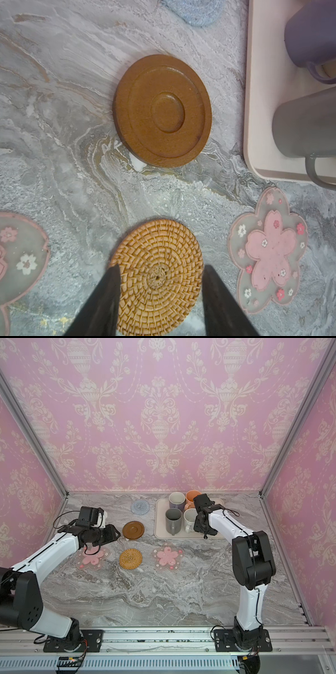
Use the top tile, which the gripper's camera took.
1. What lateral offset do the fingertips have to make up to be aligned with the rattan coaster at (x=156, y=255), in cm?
0.4 to the left
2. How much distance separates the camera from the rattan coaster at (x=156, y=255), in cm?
20.9
